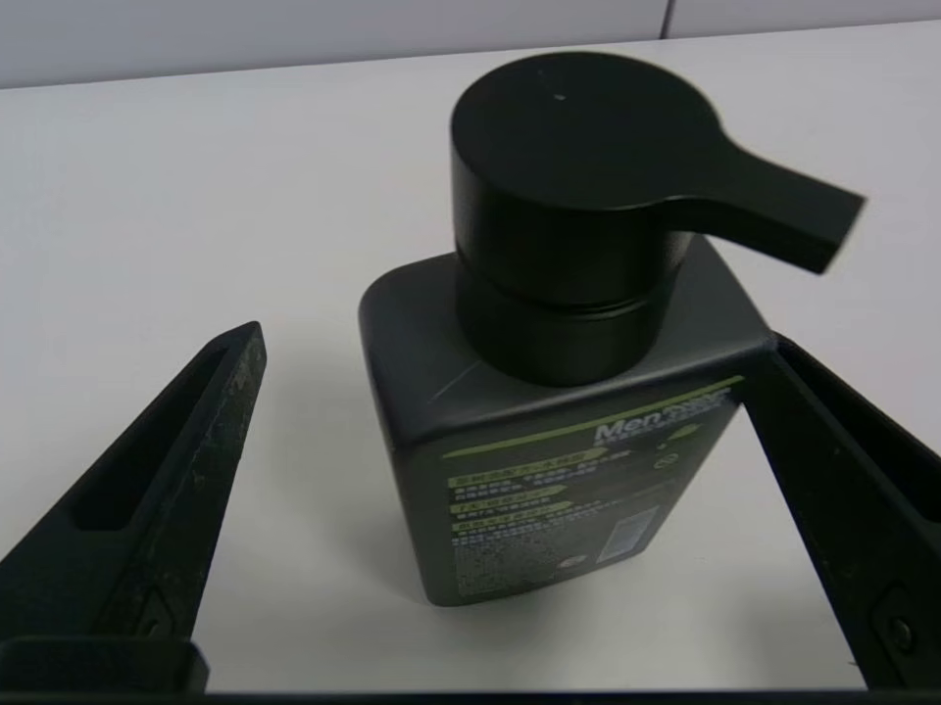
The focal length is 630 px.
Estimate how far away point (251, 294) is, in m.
0.249
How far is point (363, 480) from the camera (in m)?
0.200
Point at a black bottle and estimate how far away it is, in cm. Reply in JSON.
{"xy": [567, 341], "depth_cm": 8.6}
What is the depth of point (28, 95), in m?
0.344
